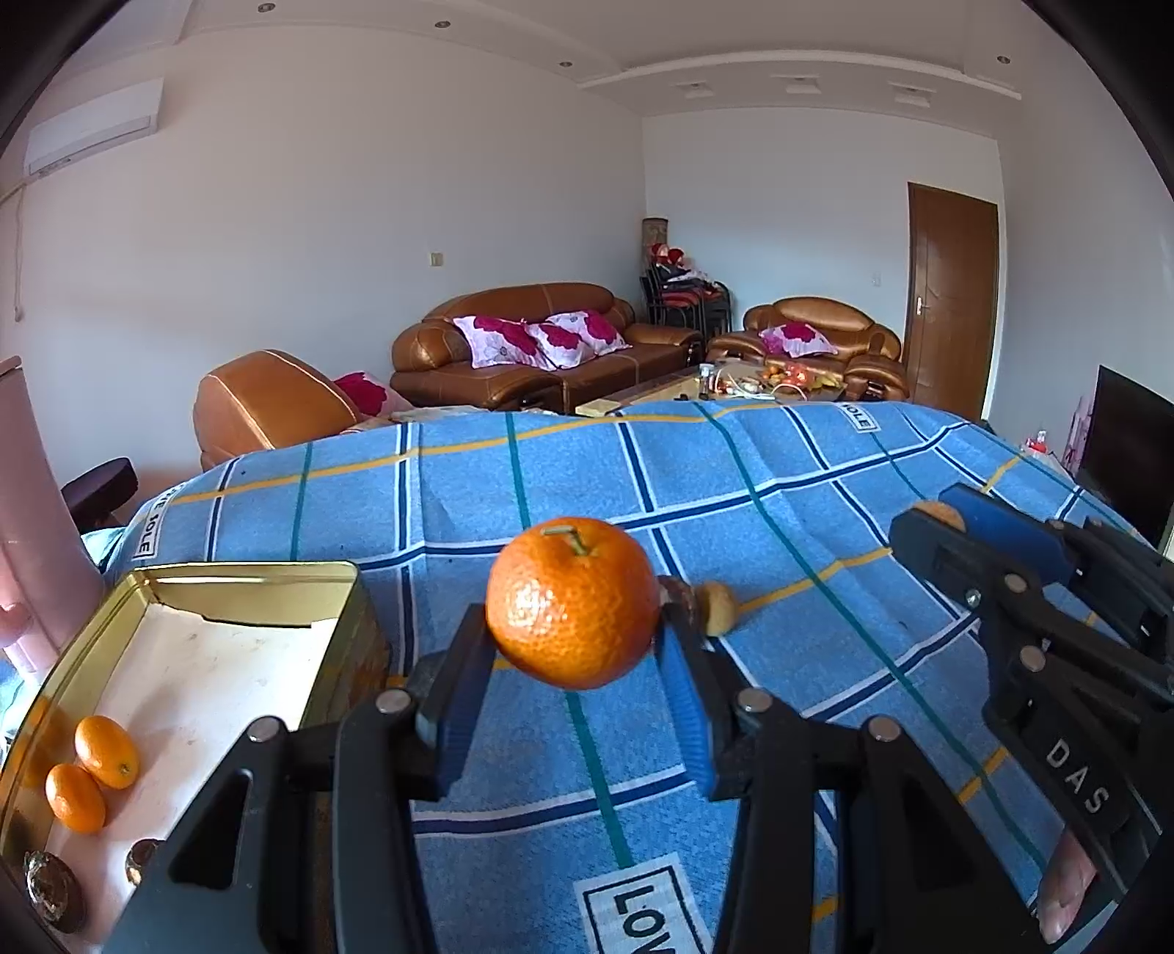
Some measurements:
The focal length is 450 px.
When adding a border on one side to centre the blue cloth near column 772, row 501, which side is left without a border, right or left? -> Left.
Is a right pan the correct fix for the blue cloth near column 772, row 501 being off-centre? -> Yes.
